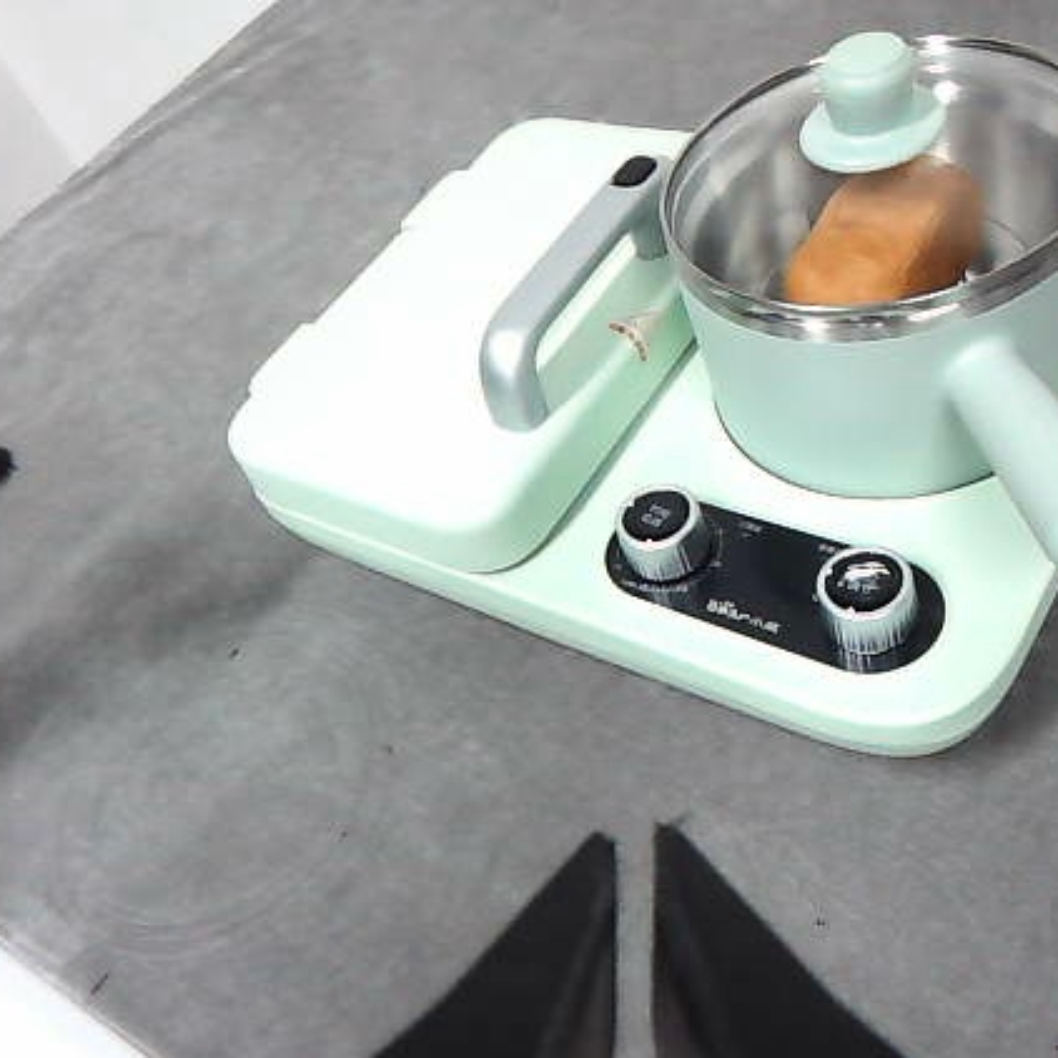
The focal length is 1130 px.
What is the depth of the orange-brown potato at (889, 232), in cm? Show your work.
Real span: about 7.0 cm
Opposite edges: (794, 256), (981, 210)
Span in pixels = sqrt((981 - 794)^2 + (256 - 210)^2) = 193 px
Depth = focal length * real span / span in pixels = 1130 * 7.0 / 193 = 41.0 cm
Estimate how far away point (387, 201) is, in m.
0.75
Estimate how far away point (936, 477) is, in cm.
41.4
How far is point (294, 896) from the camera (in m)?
0.45
